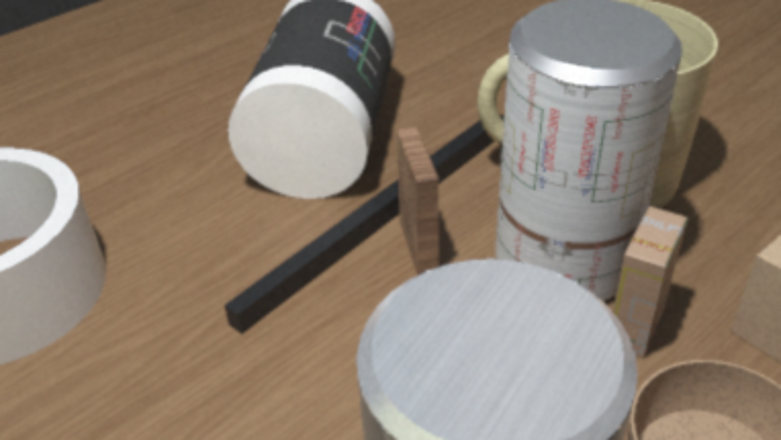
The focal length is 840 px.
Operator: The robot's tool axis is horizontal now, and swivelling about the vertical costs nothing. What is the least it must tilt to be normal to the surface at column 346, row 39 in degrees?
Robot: 60 deg
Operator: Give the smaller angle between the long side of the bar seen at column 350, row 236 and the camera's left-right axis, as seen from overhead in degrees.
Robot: 49 deg
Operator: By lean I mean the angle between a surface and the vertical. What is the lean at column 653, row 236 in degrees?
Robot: 90 deg
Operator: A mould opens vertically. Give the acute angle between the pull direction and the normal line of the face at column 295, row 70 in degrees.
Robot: 0 deg
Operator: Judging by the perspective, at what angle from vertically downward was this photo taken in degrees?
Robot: 50 deg
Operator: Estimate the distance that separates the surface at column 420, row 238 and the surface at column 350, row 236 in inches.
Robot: 1.7 inches
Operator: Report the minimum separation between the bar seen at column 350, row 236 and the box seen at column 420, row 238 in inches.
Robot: 0.2 inches
